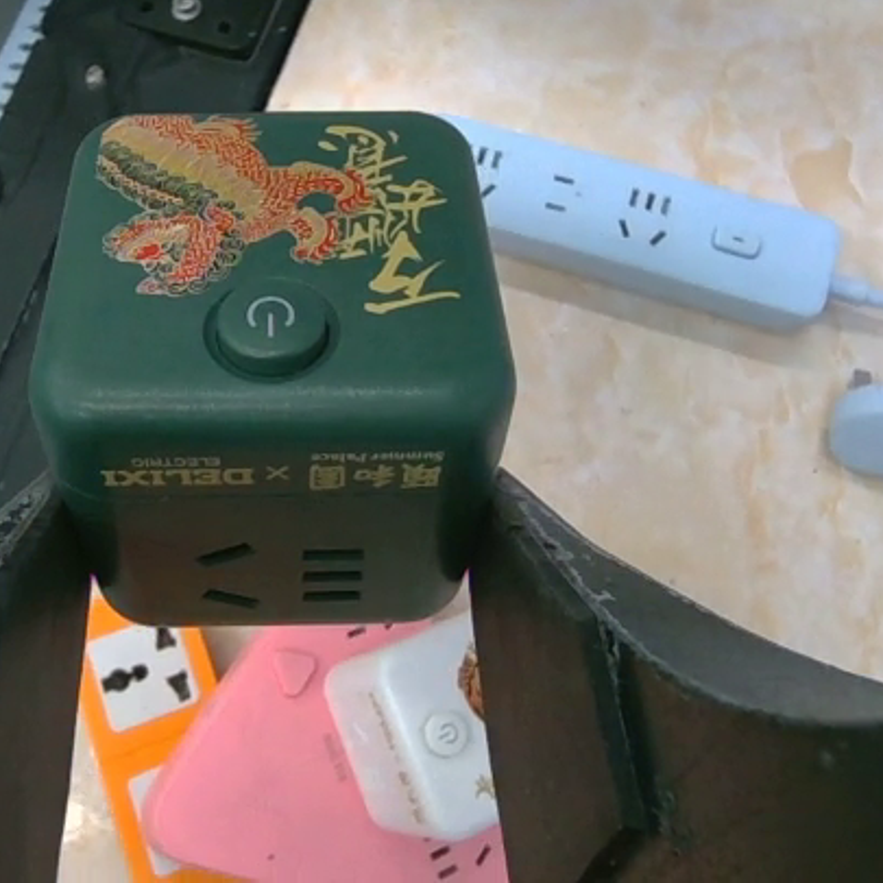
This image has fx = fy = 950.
Query: Quick check: is the dark green cube socket more than 11 centimetres wide? (Y/N)
Result: N.
Query: Say right or left: which way should the dark green cube socket move to be centred horizontally in this photo?
Result: Right.
